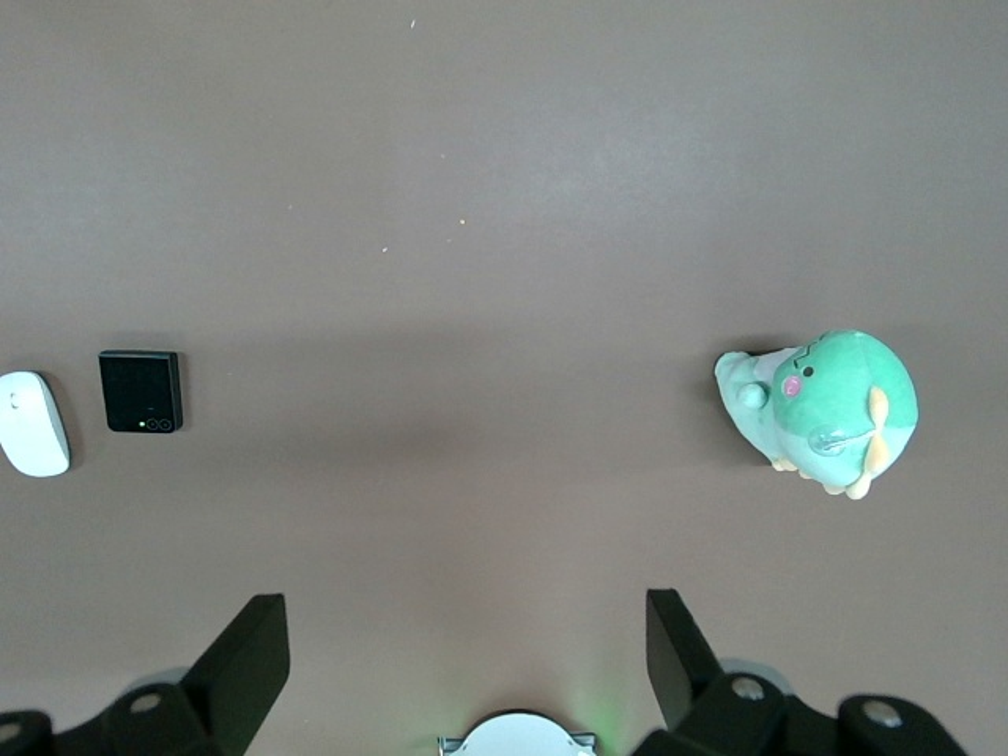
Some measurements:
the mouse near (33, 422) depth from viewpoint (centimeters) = 61
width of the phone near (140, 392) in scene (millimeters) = 77
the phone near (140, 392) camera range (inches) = 24
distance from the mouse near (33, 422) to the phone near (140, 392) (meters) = 0.11
